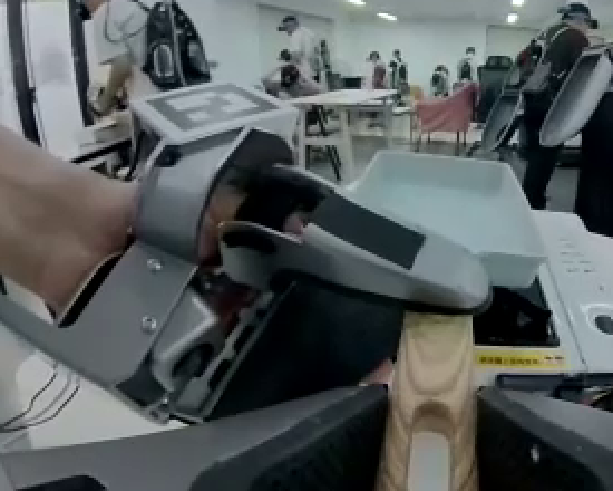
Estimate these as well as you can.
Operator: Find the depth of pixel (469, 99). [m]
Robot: 3.148
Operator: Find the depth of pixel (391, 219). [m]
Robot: 0.134
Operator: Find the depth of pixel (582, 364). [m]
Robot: 0.171
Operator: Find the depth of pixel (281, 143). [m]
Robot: 0.157
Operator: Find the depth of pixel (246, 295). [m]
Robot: 0.159
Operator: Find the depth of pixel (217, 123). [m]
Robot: 0.155
